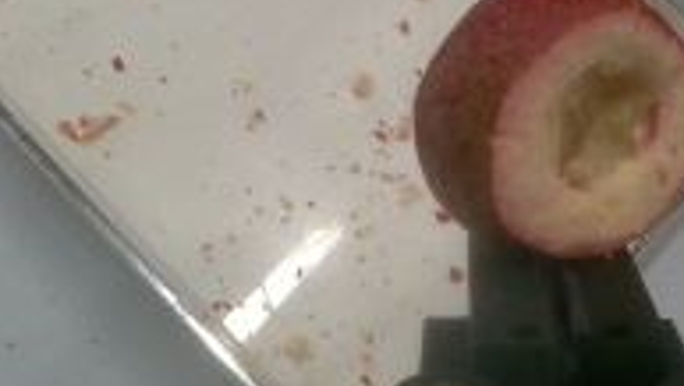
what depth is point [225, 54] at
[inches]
6.9
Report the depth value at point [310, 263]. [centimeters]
15.2
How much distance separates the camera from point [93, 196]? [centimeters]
15.2
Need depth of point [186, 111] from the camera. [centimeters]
16.6
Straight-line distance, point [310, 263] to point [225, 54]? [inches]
2.1
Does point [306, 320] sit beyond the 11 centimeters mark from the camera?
Yes
